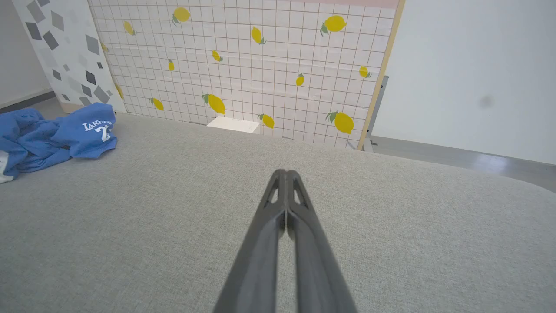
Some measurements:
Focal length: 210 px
The distance from the camera to the spot at (511,33) minus the distance to the garment near (56,135) comes out to 0.385 meters.
Comparing how far the spot at (71,152) and the spot at (477,156) are from the camera, the nearer is the spot at (71,152).
When the spot at (355,220) and the spot at (197,131) are compared by camera distance, the farther is the spot at (197,131).
From the lens, the spot at (519,185) is about 0.363 meters away.
